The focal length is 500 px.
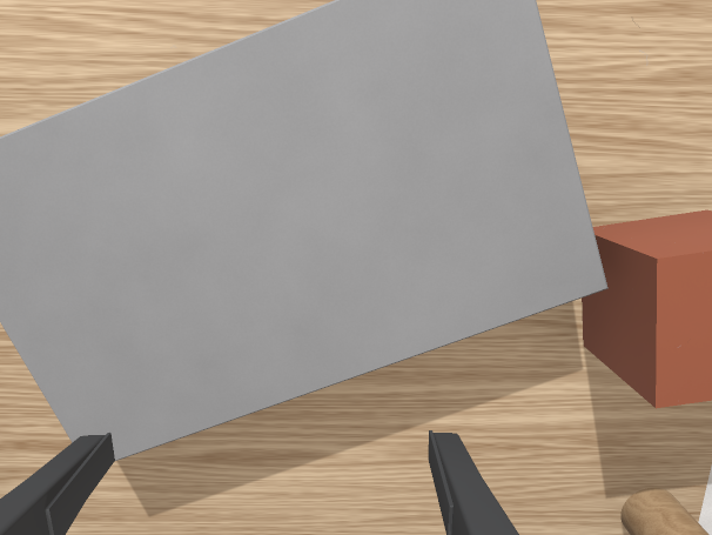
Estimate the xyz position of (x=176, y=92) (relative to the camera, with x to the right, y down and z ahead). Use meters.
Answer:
(-0.064, -0.062, 0.178)

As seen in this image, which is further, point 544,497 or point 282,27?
point 544,497

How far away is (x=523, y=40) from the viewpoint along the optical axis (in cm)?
17.6

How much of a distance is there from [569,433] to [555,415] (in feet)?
0.044

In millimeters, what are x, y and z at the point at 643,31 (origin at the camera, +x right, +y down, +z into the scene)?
(121, -100, 212)

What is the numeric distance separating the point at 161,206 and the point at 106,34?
8.2 centimetres

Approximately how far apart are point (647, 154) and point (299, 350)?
177mm

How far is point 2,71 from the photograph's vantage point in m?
0.209

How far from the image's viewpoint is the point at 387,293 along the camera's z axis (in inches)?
7.81

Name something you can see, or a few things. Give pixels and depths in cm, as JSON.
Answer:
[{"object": "cube", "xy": [664, 307], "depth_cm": 18.0}, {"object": "box", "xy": [287, 213], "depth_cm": 18.9}, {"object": "cylinder", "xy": [664, 525], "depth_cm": 24.7}]

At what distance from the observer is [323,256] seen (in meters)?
0.194

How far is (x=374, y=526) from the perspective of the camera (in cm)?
27.2

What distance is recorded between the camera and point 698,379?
0.616ft

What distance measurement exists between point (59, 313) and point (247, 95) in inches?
4.46

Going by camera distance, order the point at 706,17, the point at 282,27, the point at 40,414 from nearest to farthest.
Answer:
the point at 282,27 < the point at 706,17 < the point at 40,414

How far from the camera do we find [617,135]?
223mm

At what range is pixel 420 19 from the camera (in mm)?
174

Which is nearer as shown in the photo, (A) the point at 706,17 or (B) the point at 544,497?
(A) the point at 706,17
